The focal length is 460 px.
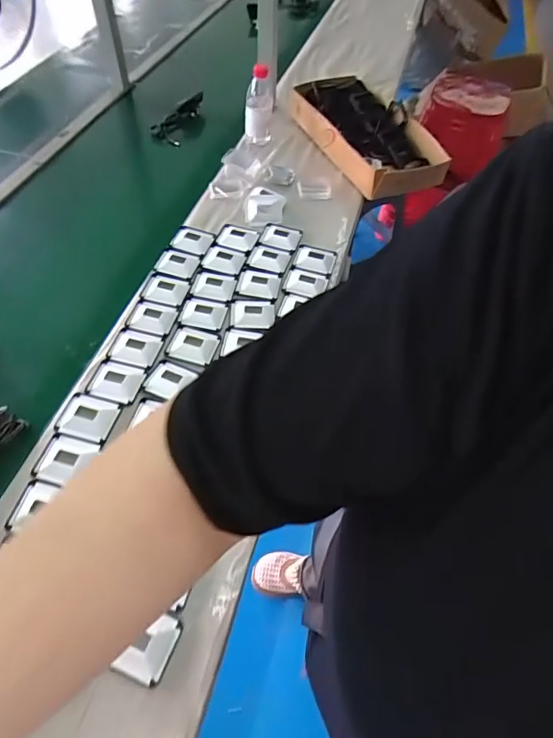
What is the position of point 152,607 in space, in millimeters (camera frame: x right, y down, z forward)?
(-62, 118, 240)

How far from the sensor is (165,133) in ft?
3.89

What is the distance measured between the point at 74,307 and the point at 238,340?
75.0 cm

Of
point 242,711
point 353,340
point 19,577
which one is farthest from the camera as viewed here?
point 242,711

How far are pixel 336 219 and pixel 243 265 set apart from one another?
0.909ft

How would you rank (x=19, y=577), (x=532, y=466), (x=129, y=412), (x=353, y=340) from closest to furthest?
(x=532, y=466)
(x=353, y=340)
(x=19, y=577)
(x=129, y=412)

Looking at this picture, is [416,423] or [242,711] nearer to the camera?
[416,423]

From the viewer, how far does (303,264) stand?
0.91m

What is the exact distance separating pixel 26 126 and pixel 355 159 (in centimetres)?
124.2

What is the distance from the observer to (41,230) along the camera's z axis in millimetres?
1197

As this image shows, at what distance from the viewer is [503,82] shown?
2.03 m

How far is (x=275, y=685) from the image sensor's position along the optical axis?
119.8 centimetres

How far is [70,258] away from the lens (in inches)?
50.08

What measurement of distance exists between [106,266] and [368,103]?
0.85 m

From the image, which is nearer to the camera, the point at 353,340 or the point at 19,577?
the point at 353,340

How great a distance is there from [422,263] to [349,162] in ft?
3.24

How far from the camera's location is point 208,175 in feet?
4.10

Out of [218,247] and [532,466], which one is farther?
[218,247]

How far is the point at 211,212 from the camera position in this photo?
1050mm

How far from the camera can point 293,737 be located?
1.16 meters

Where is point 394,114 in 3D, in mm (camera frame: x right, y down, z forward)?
(311, -676, 1191)

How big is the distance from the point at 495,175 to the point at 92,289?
1.32 metres

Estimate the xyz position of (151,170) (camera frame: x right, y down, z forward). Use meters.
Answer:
(-0.340, -0.542, 1.221)
